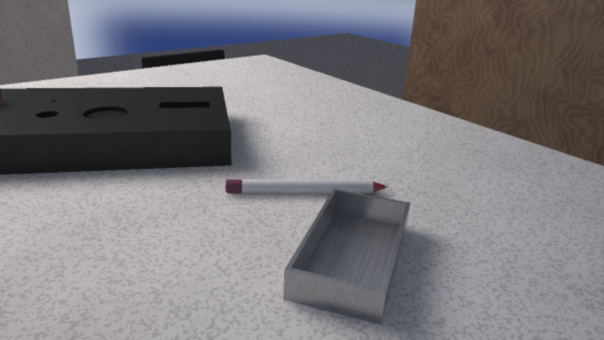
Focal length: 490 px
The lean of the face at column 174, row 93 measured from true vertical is 90 deg.
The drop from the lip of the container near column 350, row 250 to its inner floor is 0.5in.
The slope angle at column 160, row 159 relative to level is 90 deg.
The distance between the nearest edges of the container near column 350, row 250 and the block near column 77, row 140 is 3.3in.
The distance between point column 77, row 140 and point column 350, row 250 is 7.0in.
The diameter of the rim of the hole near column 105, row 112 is 1.1in.
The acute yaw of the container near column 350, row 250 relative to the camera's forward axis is 17 deg.
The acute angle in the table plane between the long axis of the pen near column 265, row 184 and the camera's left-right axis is 5 deg.
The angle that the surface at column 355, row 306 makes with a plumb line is 0 deg.
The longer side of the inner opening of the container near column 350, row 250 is 2.9in.
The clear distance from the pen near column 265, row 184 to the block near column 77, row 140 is 1.3in.
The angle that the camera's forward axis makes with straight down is 65 deg.
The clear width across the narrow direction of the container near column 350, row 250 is 1.5in.
